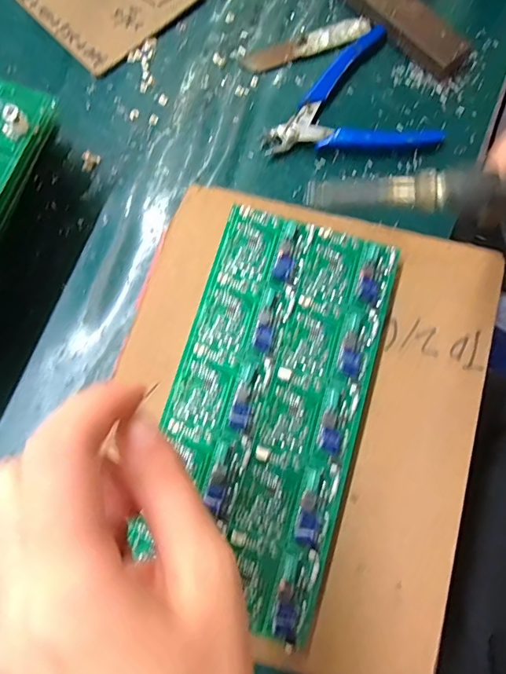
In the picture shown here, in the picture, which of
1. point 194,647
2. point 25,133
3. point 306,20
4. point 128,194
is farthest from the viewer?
point 306,20

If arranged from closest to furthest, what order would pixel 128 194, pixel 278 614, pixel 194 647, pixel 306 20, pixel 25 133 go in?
1. pixel 194 647
2. pixel 278 614
3. pixel 25 133
4. pixel 128 194
5. pixel 306 20

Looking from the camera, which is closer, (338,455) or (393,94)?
(338,455)

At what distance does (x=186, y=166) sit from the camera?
0.321 meters

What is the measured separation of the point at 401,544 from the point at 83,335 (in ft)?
0.751

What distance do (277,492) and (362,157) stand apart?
0.778 ft

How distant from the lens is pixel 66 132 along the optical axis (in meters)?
0.328

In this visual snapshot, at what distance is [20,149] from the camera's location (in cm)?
25.2

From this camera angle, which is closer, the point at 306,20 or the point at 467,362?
the point at 467,362

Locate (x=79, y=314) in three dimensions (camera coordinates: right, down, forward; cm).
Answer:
(-11.5, -1.5, 29.4)

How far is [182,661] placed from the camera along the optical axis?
0.117m

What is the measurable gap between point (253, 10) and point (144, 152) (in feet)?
0.497

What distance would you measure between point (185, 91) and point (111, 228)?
0.404 ft

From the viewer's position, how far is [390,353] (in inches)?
10.59

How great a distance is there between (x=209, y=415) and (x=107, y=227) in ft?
0.508

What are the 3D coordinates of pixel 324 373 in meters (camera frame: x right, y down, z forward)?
(0.041, 0.021, 0.253)

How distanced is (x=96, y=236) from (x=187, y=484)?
0.218 meters

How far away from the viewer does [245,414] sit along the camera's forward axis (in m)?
0.244

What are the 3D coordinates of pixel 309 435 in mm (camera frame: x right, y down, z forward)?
(32, 55, 247)

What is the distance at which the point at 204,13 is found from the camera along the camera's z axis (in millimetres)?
355

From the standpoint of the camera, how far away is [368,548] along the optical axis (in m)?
0.245

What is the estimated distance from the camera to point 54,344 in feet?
0.952

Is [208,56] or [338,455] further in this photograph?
[208,56]
